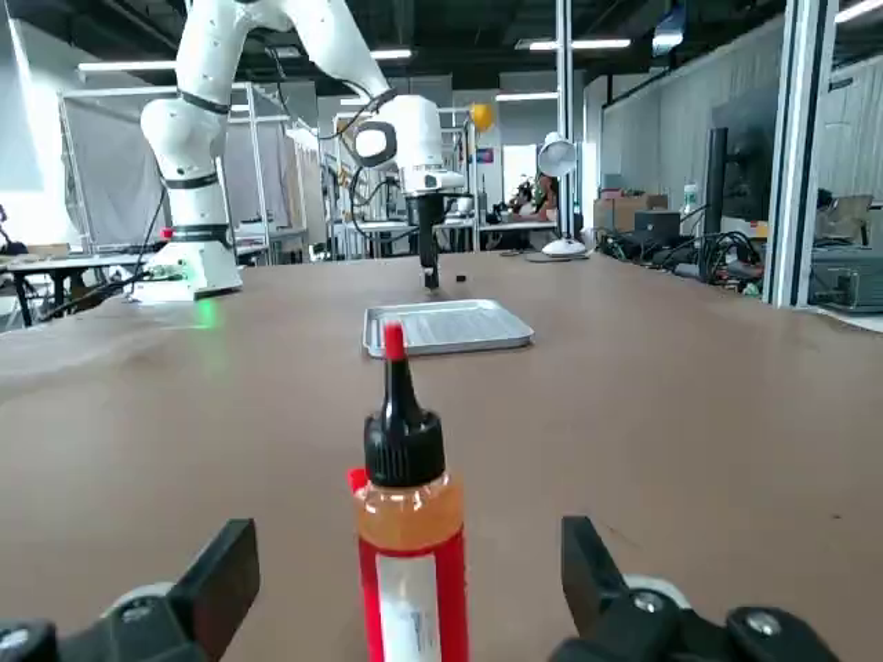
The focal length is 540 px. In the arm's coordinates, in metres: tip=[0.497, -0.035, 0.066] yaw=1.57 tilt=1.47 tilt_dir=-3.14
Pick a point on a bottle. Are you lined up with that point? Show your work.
Bottle: pixel (409, 502)
Going straight down, the gripper lands at: (414, 520)
Gap right in the picture ~ 0.000 m
Gap up in the picture ~ -0.009 m (measured parallel to the ground, though from here the point appears above the landing spot)
Picture right, in the arm's axes = (cos(yaw), sin(yaw)) = (cos(1.57), sin(1.57)) = (0.001, 1.000)
Picture up, in the arm's axes = (-sin(yaw), cos(yaw)) = (-1.000, 0.001)
Move = gap right * picture right + gap up * picture up = 0.000 * (0.001, 1.000) + (-0.009) * (-1.000, 0.001) = (0.009, 0.000) m
Goal = tip + move = (0.497, -0.035) + (0.009, 0.000) = (0.506, -0.035) m
Length of the move = sqrt(0.009**2 + 0.000**2) = 0.009 m
Lined up (within 0.02 m)? 0.009 < 0.02, so yes
